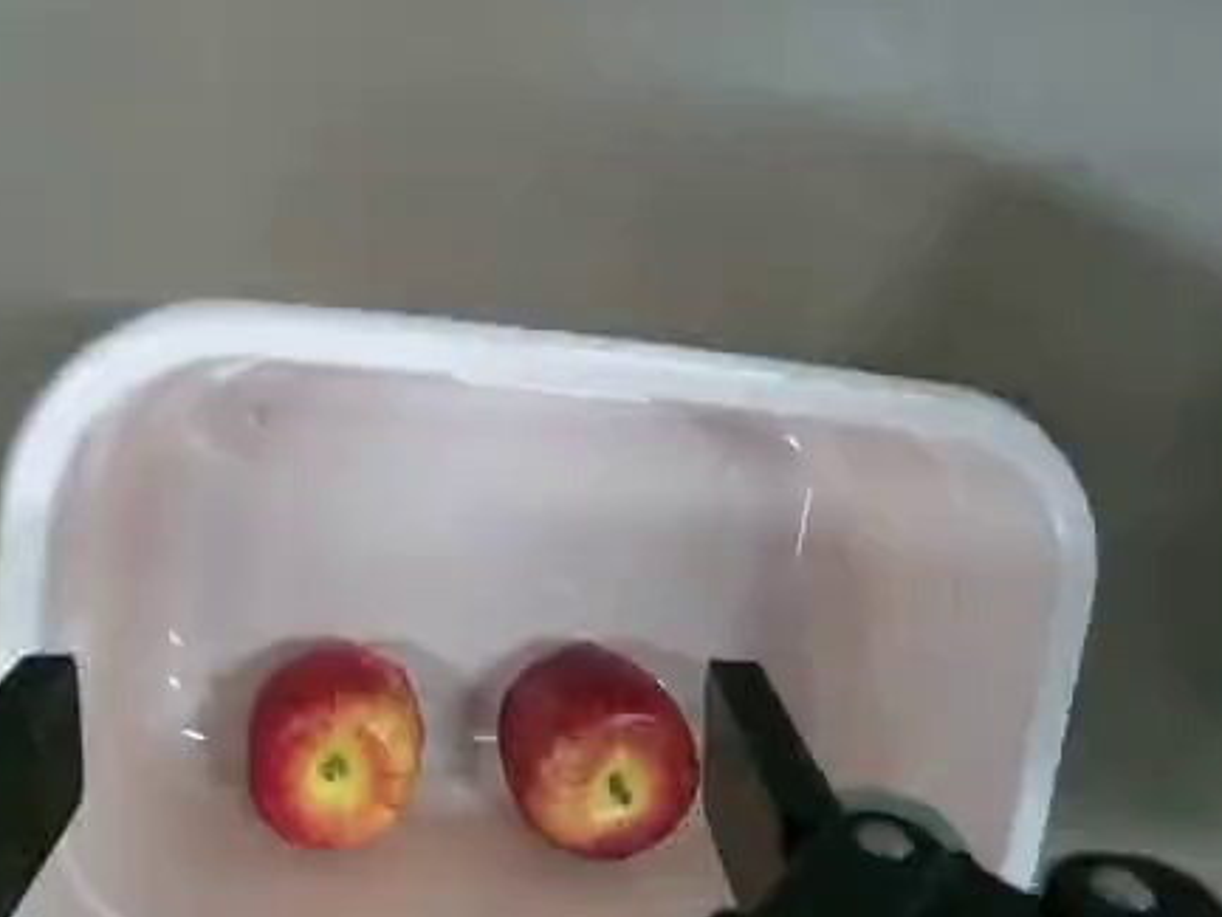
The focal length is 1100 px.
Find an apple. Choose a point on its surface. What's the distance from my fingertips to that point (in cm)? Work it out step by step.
Where the fingertips would meet: pixel (398, 678), depth ≈ 15.6 cm
Apple: pixel (599, 746), depth ≈ 39.9 cm
Ahead = object depth − fingertip depth = 39.9 − 15.6 = 24.3 cm
Right of the fingertips ≈ 6.1 cm
Down from the fingertips ≈ 10.4 cm
Total distance = √(ahead² + right² + down²) = √(24.3² + 6.1² + 10.4²) = 27.1 cm
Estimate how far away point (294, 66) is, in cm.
41.9
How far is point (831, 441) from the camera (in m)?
0.46
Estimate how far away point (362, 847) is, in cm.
41.9
